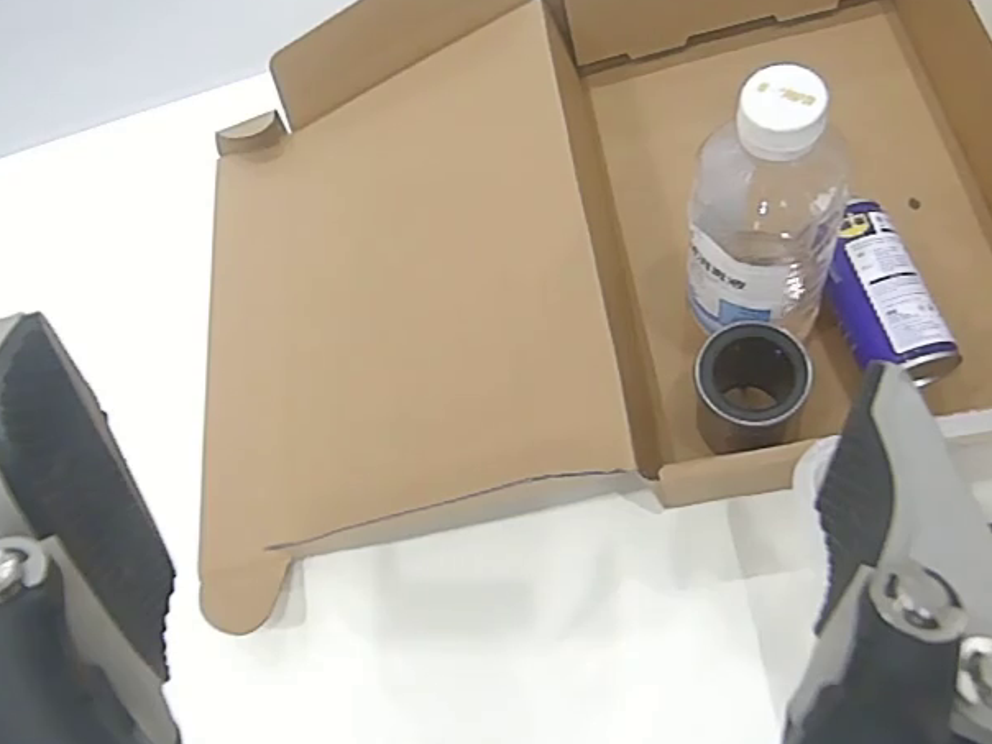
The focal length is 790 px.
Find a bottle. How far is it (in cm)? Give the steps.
Location: (769, 191)
Edge pixels: (695, 185), (841, 216)
Apparent size = sqrt((841 - 695)^2 + (216 - 185)^2) = 149 px
True size: about 5.7 cm
Depth = focal length * true size / apparent size = 790 * 5.7 / 149 = 30.2 cm
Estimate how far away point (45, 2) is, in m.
2.250
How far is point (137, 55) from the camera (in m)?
2.018
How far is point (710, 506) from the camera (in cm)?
40.1
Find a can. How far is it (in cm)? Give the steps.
Location: (879, 299)
Edge pixels: (836, 321), (920, 277)
Apparent size = sqrt((920 - 836)^2 + (321 - 277)^2) = 95 px
True size: about 4.4 cm
Depth = focal length * true size / apparent size = 790 * 4.4 / 95 = 36.6 cm
